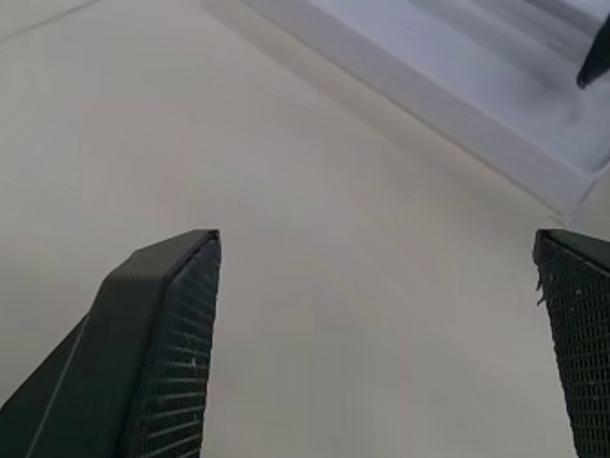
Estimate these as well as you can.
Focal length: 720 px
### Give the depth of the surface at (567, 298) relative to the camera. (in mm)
roughly 93 millimeters

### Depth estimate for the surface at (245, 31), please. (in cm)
roughly 27.8 centimeters

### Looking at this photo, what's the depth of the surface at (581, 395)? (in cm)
roughly 8.7 centimeters

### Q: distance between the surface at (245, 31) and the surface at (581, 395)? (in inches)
roughly 8.7 inches

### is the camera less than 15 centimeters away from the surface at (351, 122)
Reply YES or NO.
NO

